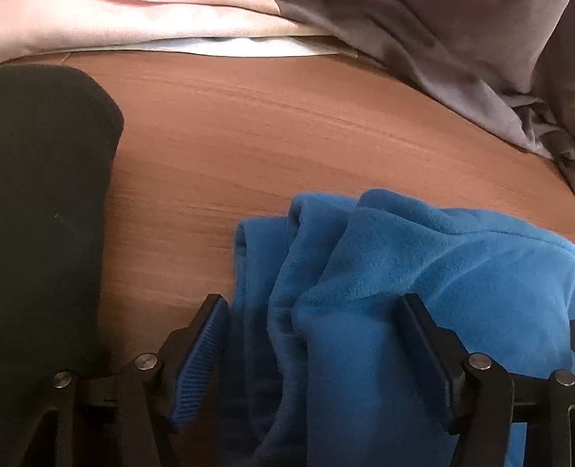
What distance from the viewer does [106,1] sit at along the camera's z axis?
163 millimetres

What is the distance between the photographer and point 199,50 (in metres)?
0.204

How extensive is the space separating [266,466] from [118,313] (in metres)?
0.080

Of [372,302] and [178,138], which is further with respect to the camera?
[178,138]

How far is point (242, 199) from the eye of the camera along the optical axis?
156mm

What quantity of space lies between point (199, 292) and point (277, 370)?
0.046m

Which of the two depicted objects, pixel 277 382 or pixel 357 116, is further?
pixel 357 116

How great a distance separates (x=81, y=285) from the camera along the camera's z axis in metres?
0.081

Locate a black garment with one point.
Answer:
[7,206]

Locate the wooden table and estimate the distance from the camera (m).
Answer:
[263, 129], 0.184 m

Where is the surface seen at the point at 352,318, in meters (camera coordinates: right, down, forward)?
(0.021, 0.028, 0.099)

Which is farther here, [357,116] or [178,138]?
[357,116]

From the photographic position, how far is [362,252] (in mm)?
105

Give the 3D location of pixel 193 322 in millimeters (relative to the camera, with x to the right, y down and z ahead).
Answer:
(-31, 29, 97)

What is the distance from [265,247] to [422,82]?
0.851ft

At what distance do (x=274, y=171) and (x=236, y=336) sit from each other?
91 mm

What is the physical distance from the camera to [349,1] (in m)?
0.222

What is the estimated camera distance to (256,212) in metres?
0.155

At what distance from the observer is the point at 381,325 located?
0.099 metres
